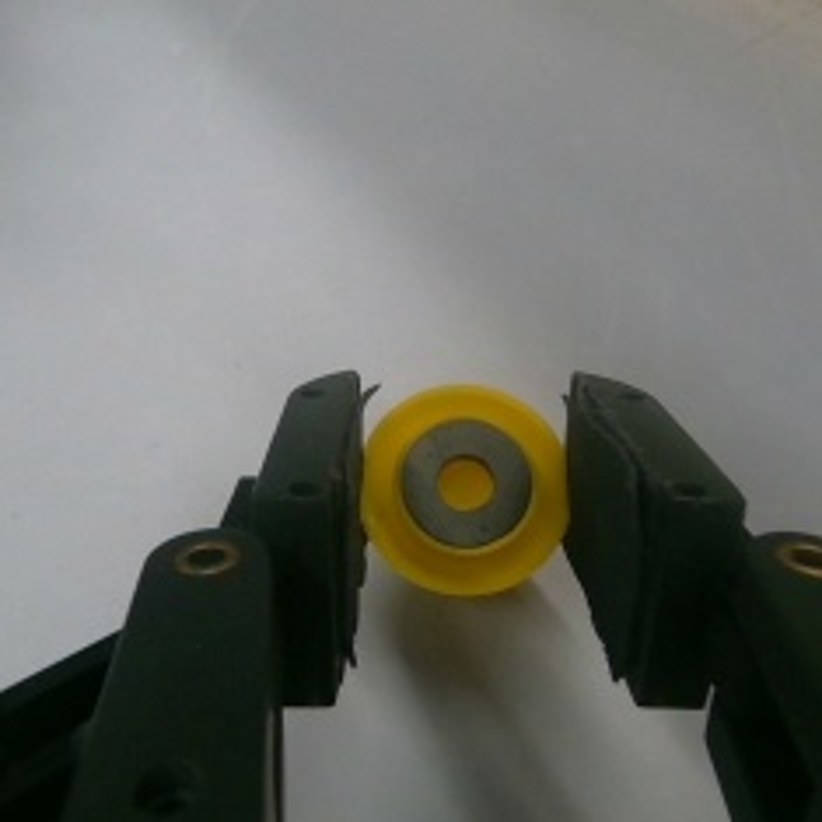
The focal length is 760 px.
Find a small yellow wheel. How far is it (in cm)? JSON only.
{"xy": [463, 508], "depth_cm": 9.0}
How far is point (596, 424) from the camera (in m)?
0.082
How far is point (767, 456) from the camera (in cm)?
12.9
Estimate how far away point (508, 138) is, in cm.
17.7
